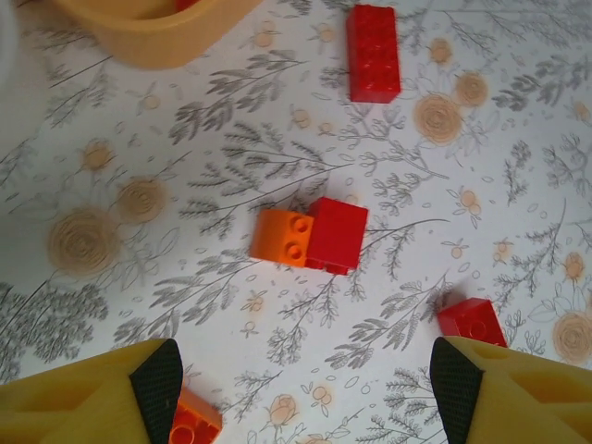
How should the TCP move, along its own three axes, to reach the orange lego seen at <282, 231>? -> Using the gripper's own axes, the move from the fingertips to the orange lego seen at <282, 231> is 12 mm to the left, 27 mm down and 121 mm forward.
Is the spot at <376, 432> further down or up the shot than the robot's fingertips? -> In the shot, the spot at <376, 432> appears further down.
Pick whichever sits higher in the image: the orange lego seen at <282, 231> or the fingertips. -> In the image, the orange lego seen at <282, 231> appears higher than the fingertips.
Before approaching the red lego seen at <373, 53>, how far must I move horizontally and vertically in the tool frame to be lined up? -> The alignment correction needed for the red lego seen at <373, 53> in the gripper's own frame is 49 mm to the right and 69 mm up.
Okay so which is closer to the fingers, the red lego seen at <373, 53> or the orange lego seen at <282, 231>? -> Of the red lego seen at <373, 53> and the orange lego seen at <282, 231>, the one closer to the gripper's fingertips is the orange lego.
